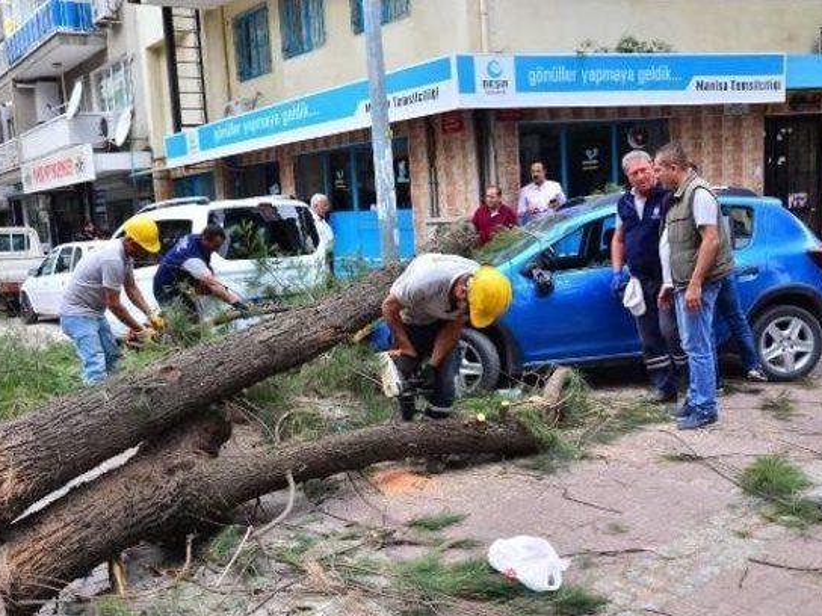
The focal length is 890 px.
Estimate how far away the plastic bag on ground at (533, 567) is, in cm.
369.1
